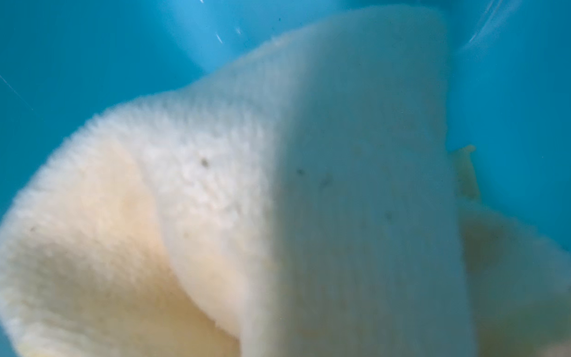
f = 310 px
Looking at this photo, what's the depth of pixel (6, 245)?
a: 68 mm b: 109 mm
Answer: a: 68 mm
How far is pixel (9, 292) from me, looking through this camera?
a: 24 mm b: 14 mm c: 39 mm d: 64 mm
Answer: d: 64 mm
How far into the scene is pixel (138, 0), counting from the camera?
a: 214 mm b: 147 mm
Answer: b: 147 mm
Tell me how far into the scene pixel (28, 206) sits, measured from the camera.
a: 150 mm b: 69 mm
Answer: b: 69 mm
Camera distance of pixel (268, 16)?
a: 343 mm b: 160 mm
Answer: b: 160 mm
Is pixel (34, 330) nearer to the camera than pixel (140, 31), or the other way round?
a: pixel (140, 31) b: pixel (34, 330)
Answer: b: pixel (34, 330)
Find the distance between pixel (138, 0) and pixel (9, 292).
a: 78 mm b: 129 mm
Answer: b: 129 mm
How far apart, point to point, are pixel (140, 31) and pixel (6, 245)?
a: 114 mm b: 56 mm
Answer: a: 114 mm
